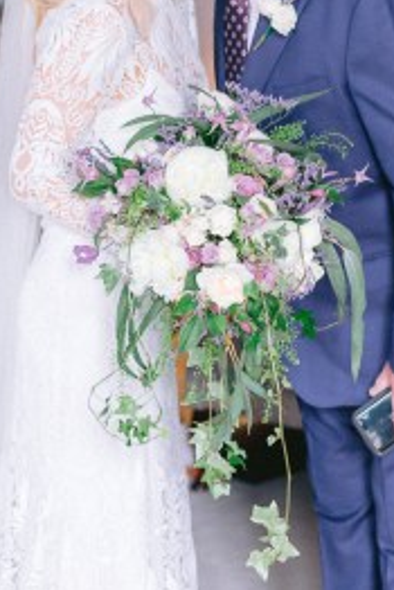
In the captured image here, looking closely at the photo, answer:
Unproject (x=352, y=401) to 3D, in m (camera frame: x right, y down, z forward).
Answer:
(0.28, 0.19, 3.42)

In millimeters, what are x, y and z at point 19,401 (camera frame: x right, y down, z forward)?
(-320, 192, 3417)

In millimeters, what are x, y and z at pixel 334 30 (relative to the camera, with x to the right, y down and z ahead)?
(232, -447, 3202)

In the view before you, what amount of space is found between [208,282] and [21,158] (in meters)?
0.50

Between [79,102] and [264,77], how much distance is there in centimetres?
33

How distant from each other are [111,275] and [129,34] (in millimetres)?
467

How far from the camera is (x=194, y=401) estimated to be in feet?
10.4

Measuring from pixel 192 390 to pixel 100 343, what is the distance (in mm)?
287

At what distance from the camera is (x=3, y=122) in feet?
11.4

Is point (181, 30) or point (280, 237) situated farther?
point (181, 30)

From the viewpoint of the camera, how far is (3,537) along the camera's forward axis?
11.2ft

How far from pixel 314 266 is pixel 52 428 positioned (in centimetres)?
64

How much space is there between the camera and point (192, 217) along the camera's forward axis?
2907 mm

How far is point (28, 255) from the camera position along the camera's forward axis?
11.4ft

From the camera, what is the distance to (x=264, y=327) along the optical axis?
10.2 feet

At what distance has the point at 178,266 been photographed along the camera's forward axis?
114 inches

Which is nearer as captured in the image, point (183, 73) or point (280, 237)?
point (280, 237)

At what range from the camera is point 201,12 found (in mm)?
7167

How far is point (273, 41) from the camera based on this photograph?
3270 mm

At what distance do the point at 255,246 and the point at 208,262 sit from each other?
0.09 m
